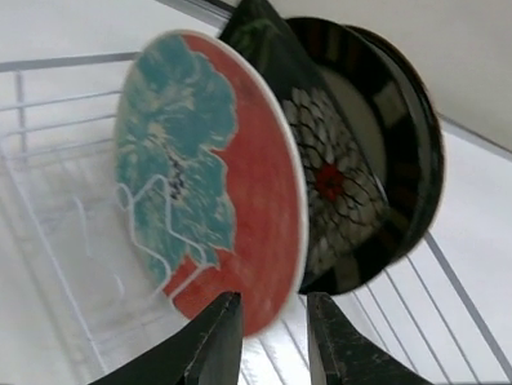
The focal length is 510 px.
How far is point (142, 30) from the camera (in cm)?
54.9
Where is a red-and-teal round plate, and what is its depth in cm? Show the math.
Location: (201, 122)
Endpoints: (165, 34), (259, 331)
Size in the image = sqrt((259 - 165)^2 + (331 - 34)^2) = 312 px
Real size ≈ 20.6 cm
Distance = focal length * real size / size in the image = 510 * 20.6 / 312 = 33.7 cm
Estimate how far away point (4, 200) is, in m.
0.407
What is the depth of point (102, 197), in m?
0.448
